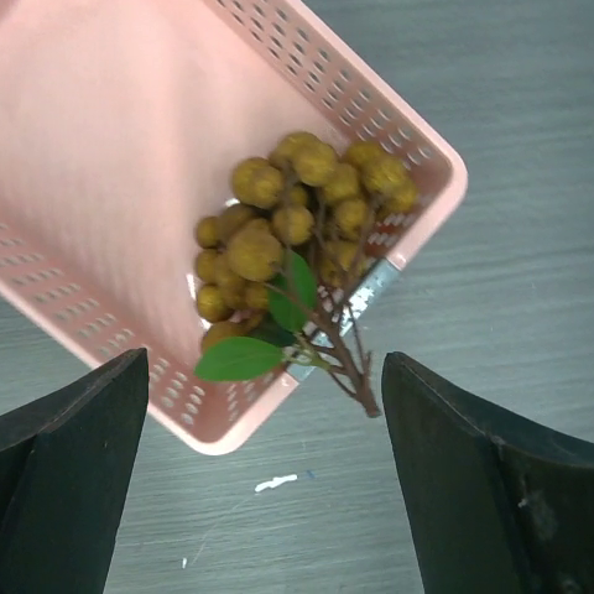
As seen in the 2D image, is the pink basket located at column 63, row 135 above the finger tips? yes
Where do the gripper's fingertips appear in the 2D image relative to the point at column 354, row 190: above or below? below
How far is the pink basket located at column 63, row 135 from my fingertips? 250 mm
